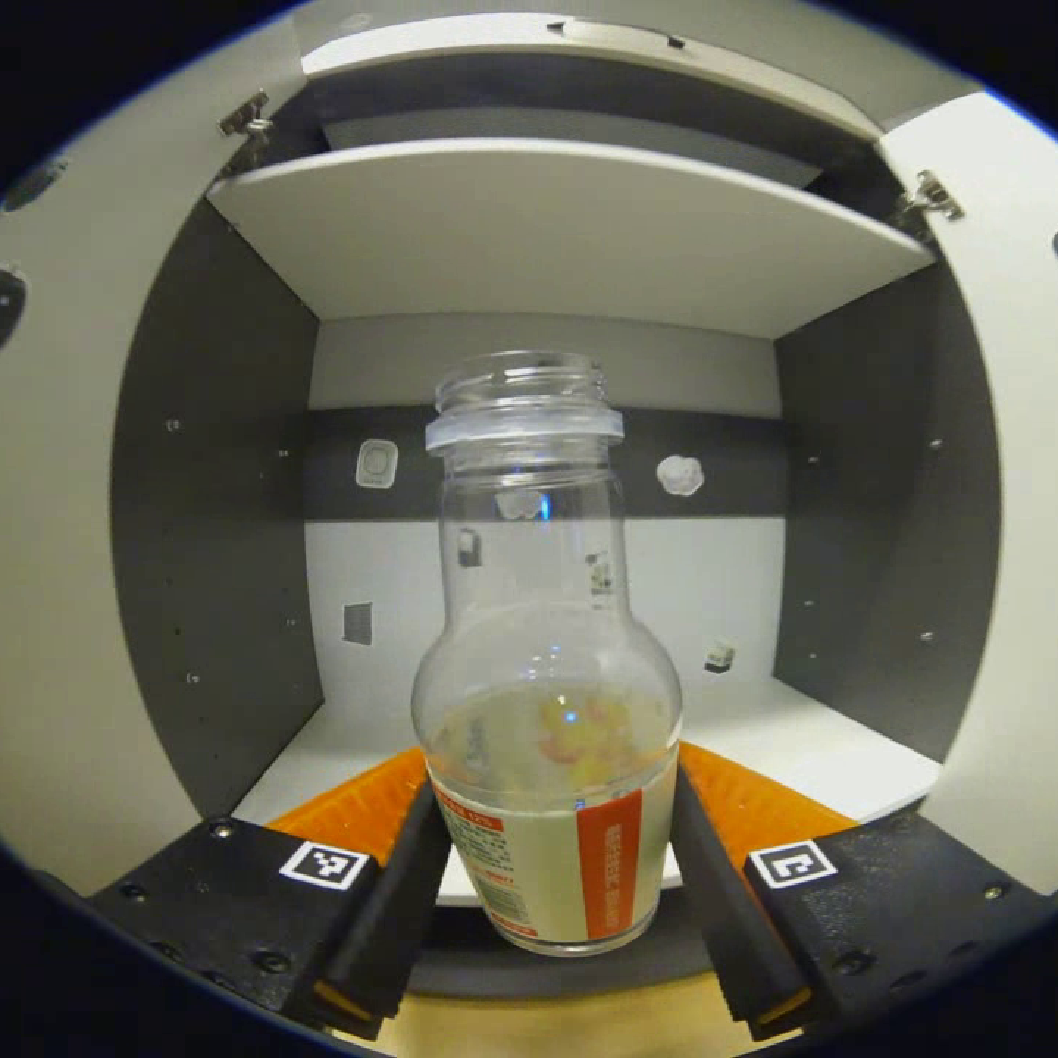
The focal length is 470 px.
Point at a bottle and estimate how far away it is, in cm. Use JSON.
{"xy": [544, 692], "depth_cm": 8.8}
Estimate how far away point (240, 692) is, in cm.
25.8
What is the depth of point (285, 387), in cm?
33.6
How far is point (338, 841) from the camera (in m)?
0.08
